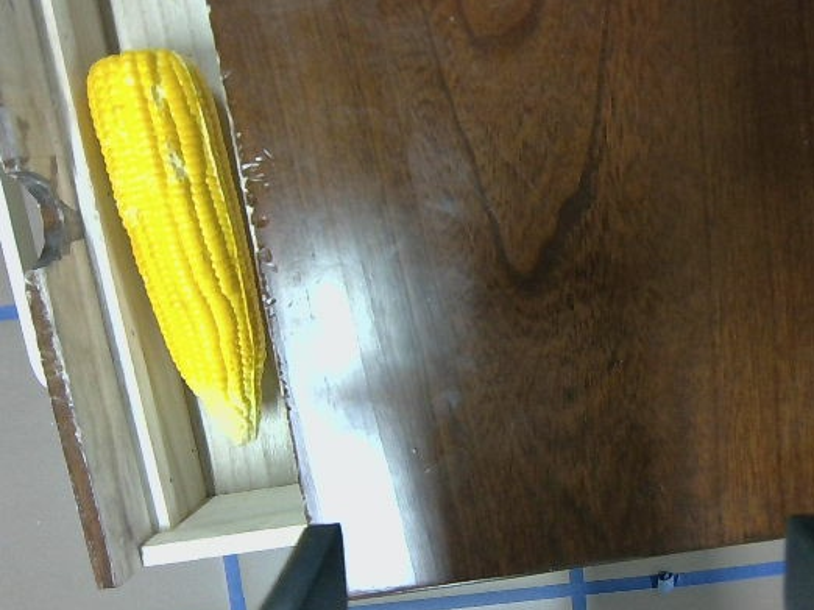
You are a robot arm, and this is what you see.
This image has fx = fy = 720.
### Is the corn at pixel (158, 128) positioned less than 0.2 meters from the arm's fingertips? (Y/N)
N

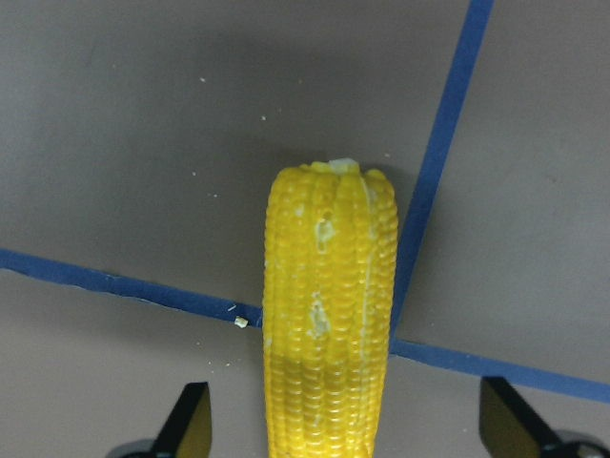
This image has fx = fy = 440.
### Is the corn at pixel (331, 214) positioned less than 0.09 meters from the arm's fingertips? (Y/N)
Y

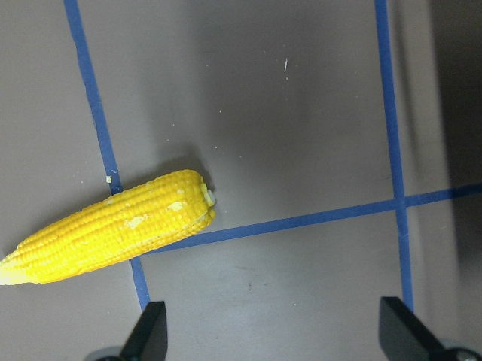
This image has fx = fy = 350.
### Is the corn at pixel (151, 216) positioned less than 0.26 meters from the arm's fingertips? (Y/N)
Y

